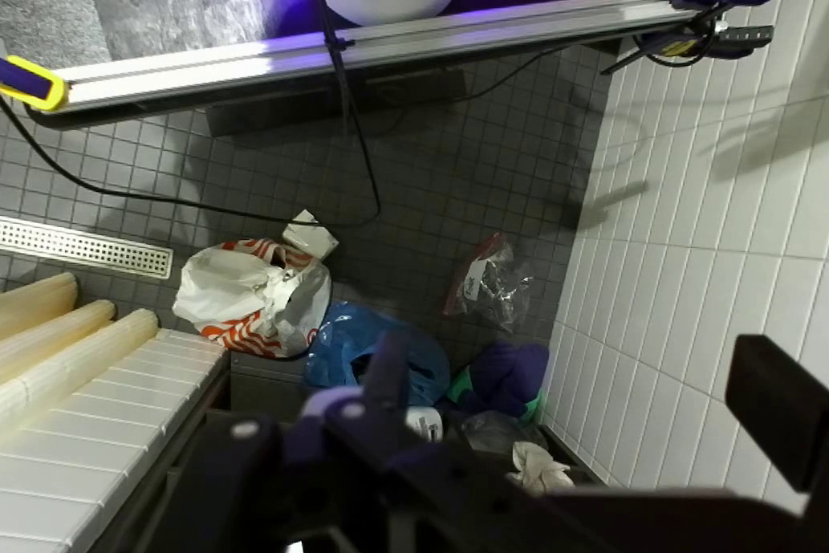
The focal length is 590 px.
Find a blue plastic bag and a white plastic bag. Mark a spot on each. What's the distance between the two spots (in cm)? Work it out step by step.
Blue plastic bag: at (353, 327), depth ≈ 130.5 cm
White plastic bag: at (228, 275), depth ≈ 122.3 cm
Offset across the image ≈ 27.0 cm
Depth offset = 130.5 - 122.3 = 8.2 cm
Straight-line distance = √(offset across the image² + depth offset²) = √(27.0² + 8.2²) = 28.2 cm
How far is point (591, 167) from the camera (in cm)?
155.6
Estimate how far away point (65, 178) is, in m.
1.291
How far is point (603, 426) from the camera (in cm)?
122.5
